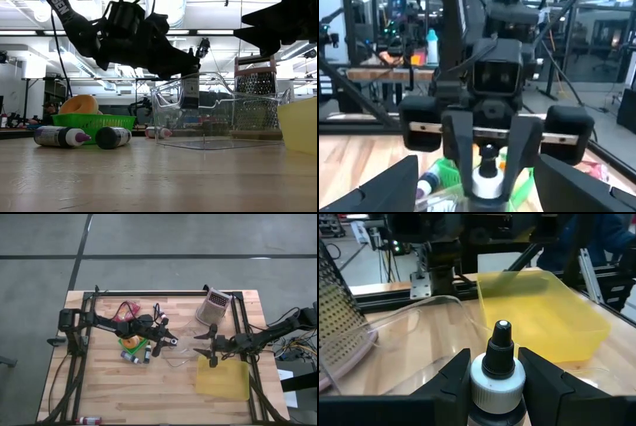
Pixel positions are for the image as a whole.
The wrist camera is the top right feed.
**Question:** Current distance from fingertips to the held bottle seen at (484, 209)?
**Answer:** about 11 cm

